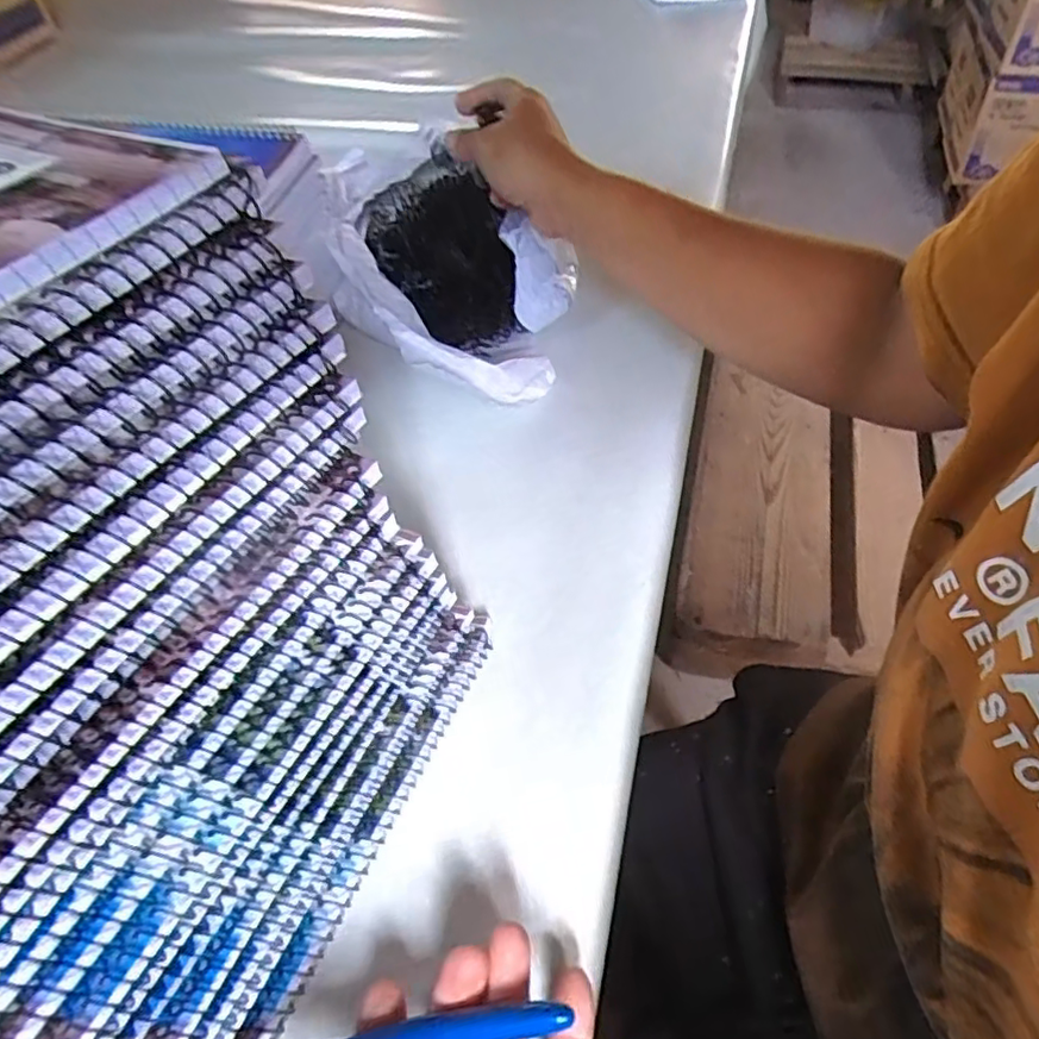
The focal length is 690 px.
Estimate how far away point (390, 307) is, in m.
0.453
